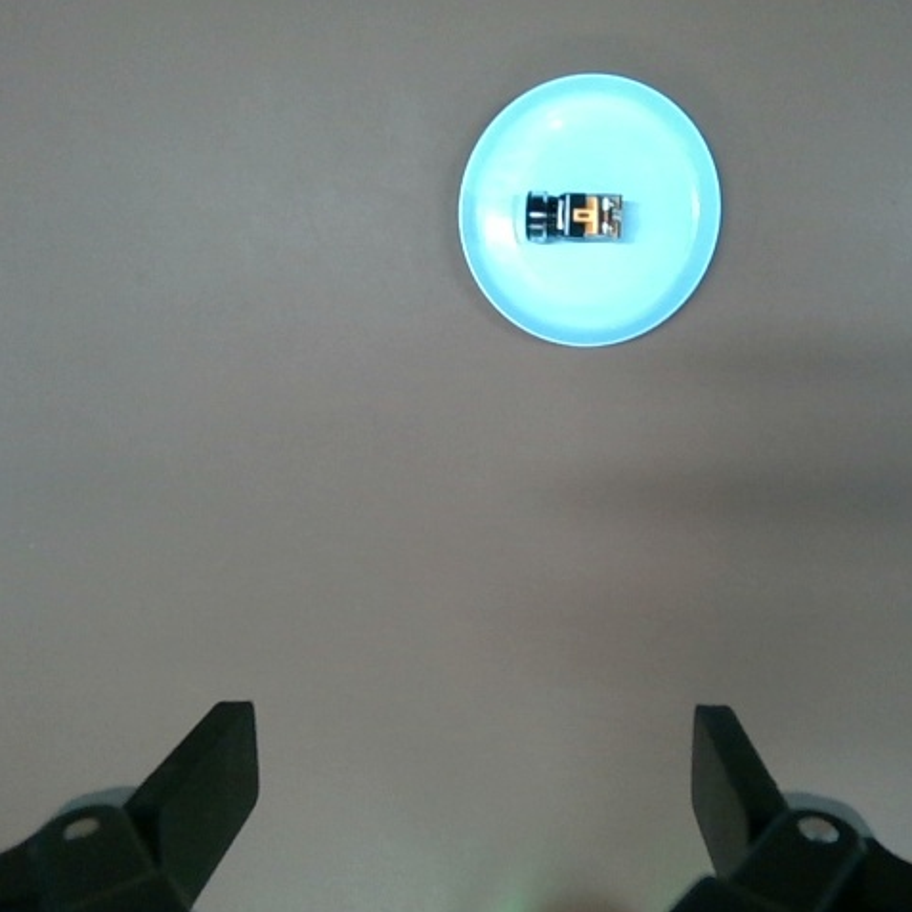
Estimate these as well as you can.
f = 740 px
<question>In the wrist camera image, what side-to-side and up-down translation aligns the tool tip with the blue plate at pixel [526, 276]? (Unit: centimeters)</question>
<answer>1.3 right, then 16.8 up</answer>
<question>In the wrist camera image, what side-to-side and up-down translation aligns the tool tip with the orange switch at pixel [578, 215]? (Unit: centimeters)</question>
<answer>4.8 right, then 20.3 up</answer>
